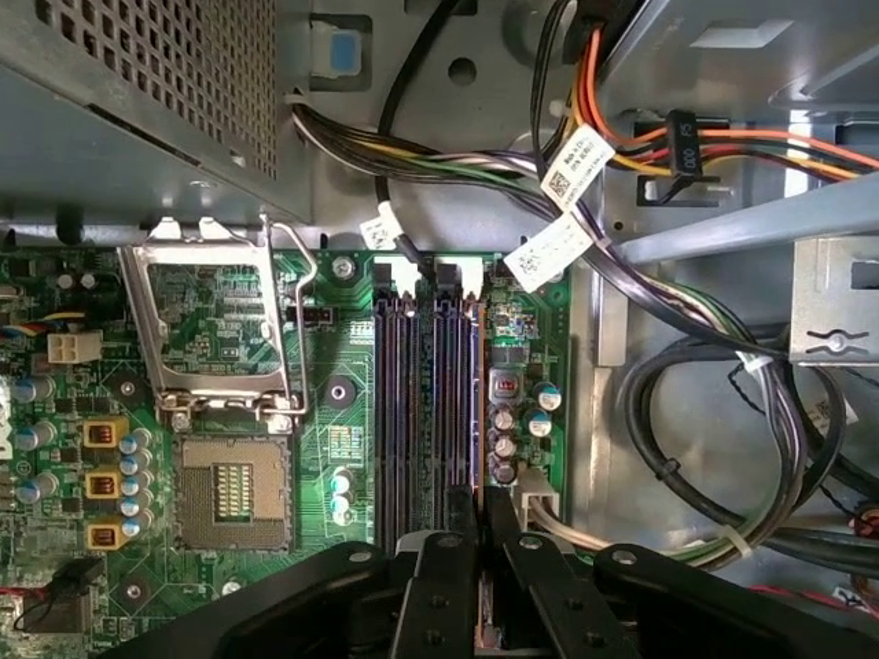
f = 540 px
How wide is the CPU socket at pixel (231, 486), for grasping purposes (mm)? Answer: 40mm
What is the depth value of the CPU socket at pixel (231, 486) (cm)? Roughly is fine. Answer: 19cm
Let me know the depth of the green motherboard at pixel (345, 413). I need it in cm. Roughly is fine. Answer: 19cm
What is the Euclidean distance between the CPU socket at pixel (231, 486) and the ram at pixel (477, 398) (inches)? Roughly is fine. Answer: 4in
